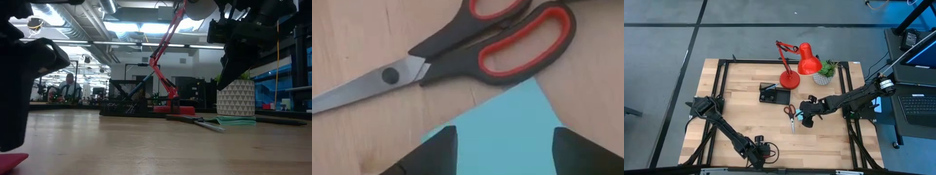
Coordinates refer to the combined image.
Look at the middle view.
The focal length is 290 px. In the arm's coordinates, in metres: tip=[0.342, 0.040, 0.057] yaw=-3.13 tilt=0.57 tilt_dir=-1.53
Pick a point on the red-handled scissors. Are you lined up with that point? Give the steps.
Red-handled scissors: at (459, 35)
Going straight down, the gripper lands at: (497, 151)
Gap right in the picture ≈ -0.023 m
Gap up in the picture ≈ 0.069 m
Picture right, in the arm's axes = (cos(yaw), sin(yaw)) = (cos(-3.13), sin(-3.13)) = (-1.000, -0.012)
Picture up, in the arm's axes = (-sin(yaw), cos(yaw)) = (0.012, -1.000)
Move = gap right × picture right + gap up × picture up = -0.023 × (-1.000, -0.012) + 0.069 × (0.012, -1.000) = (0.024, -0.069) m
Target = tip + move = (0.342, 0.040) + (0.024, -0.069) = (0.366, -0.029) m
Length of the move = √(0.024² + (-0.069)²) = 0.073 m
Lined up (within 0.02 m)? 0.073 ≥ 0.02, so no
